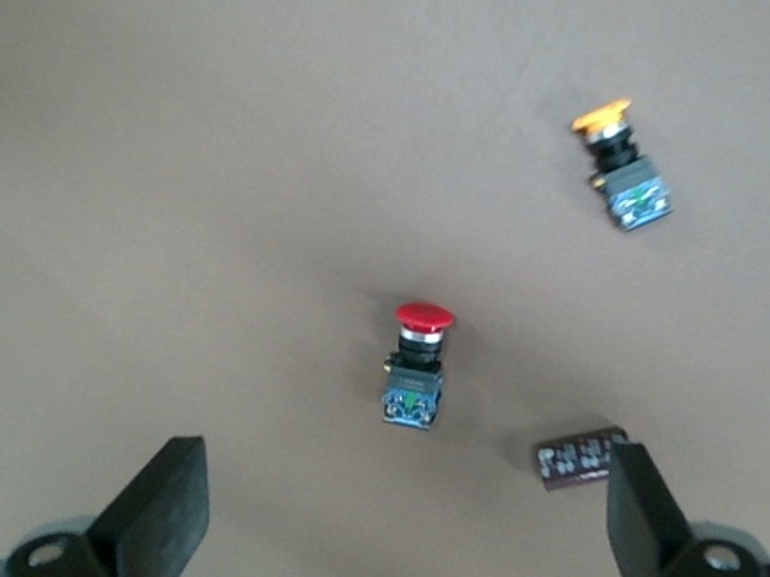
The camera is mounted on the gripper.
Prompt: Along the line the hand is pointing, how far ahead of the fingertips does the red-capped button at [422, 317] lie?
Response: 285 mm

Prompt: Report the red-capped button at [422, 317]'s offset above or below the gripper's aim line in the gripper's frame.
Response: down: 45 mm

